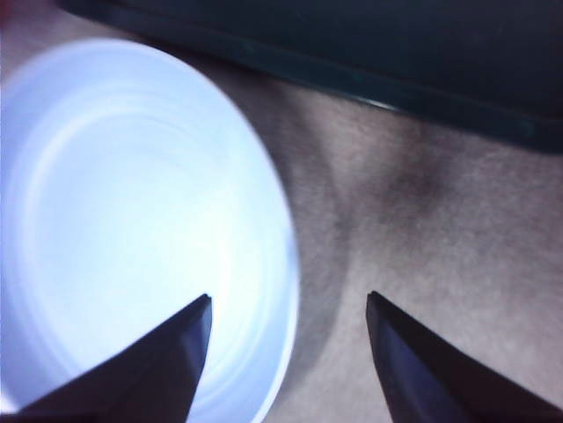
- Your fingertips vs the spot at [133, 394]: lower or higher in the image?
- higher
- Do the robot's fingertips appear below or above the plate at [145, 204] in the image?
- below
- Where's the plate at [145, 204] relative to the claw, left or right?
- left
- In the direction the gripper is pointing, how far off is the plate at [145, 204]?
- roughly 7.8 centimeters
